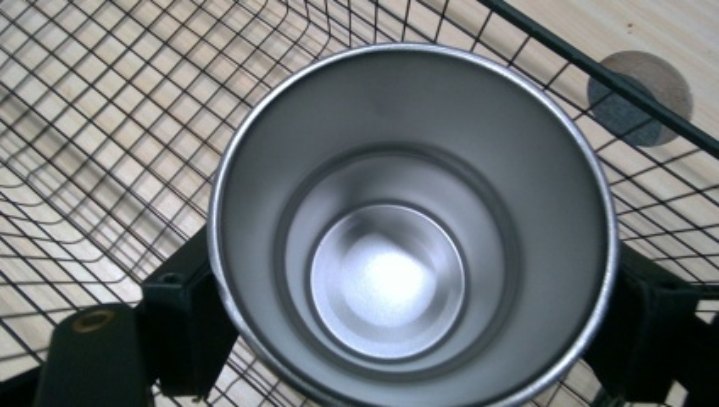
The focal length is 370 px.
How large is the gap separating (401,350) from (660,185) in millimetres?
150

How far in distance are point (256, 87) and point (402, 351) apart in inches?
5.34

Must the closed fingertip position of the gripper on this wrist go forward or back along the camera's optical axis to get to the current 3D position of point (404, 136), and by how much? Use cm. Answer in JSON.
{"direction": "back", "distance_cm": 2.4}

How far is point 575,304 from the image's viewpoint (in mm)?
62

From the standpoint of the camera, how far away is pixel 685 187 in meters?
0.166

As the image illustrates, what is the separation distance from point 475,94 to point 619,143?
0.450 ft

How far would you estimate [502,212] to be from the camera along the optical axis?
0.087 meters

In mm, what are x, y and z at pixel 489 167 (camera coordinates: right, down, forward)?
(30, -8, 84)

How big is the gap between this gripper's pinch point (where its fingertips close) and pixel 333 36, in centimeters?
11.2

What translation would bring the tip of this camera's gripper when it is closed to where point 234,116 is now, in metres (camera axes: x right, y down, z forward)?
(-0.067, -0.047, 0.059)

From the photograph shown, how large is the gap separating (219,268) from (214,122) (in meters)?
0.132

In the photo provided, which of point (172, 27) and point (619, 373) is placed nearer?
point (619, 373)

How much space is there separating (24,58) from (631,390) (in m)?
0.260

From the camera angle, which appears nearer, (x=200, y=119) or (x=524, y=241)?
(x=524, y=241)

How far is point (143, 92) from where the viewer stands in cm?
17.4

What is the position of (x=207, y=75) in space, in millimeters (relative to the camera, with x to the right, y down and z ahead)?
(-72, -61, 175)

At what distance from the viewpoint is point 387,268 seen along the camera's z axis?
0.109 metres

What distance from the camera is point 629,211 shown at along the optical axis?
0.521 feet

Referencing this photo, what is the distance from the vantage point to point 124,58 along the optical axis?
0.178 metres

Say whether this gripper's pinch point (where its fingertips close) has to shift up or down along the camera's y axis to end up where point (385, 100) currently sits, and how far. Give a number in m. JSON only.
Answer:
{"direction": "up", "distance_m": 0.029}

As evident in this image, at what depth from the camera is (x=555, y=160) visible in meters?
0.070

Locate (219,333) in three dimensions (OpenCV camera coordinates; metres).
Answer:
(-0.027, 0.025, 0.072)

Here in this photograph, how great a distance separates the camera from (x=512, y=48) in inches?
7.09

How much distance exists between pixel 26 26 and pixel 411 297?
0.225m

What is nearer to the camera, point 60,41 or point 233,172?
point 233,172

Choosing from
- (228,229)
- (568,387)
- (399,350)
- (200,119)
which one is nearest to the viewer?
(228,229)

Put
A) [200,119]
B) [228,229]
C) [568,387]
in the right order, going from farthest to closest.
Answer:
1. [200,119]
2. [568,387]
3. [228,229]
